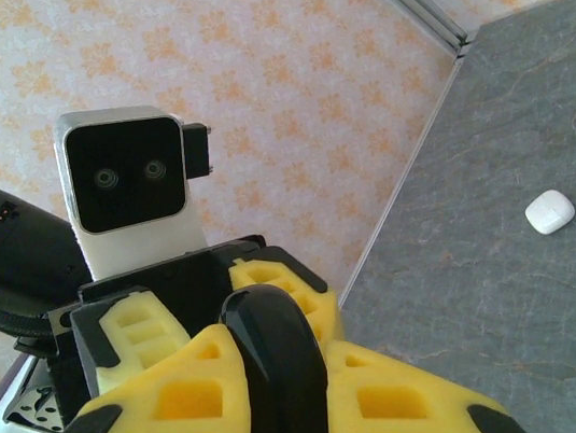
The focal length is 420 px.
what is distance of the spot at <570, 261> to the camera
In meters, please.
0.437 m.
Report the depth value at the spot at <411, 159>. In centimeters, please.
76.1 cm.
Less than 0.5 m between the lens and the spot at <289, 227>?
No.
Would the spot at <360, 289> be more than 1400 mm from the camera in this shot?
No.
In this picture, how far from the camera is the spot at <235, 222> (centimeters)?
74.4 cm.
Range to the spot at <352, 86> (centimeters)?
78.5 cm.
